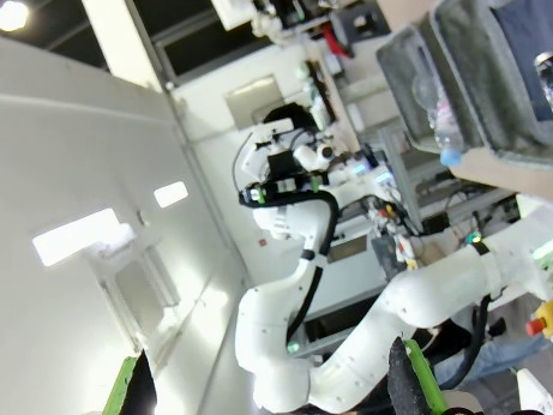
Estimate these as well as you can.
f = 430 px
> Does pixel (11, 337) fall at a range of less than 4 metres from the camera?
Yes.
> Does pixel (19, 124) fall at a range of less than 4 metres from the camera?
Yes.
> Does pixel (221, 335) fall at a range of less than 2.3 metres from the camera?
No.
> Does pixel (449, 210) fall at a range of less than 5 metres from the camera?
Yes.
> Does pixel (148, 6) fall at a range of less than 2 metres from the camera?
No.
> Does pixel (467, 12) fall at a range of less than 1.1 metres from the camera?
Yes.
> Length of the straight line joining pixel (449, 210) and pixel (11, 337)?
About 2.30 metres.
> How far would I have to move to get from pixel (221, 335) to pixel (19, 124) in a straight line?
About 2.78 metres.
